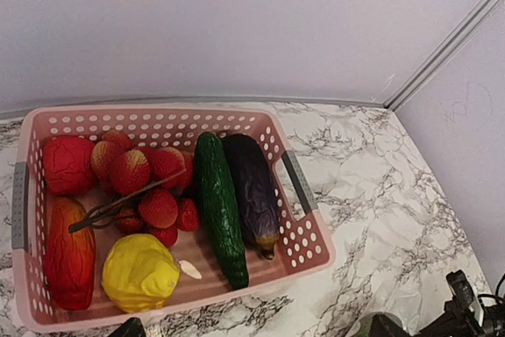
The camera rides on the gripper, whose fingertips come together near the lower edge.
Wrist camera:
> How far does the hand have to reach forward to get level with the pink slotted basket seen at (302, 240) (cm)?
21.0 centimetres.
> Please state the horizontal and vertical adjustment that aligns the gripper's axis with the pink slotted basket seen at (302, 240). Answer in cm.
5.2 centimetres to the right and 11.1 centimetres down.
